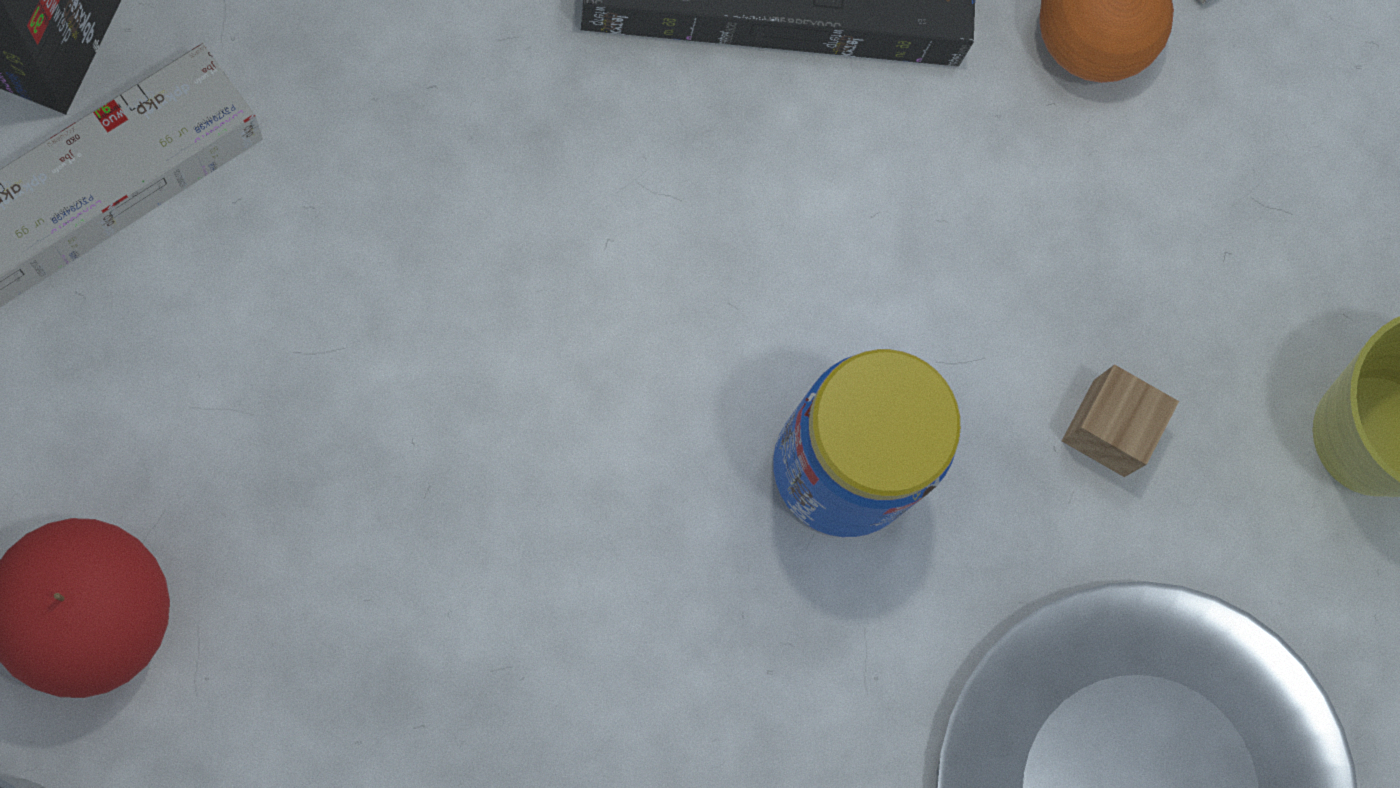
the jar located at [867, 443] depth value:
0.91 meters
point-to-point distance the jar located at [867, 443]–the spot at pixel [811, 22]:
0.24 meters
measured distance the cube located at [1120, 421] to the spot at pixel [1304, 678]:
0.15 meters
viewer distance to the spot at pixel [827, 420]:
0.91 meters
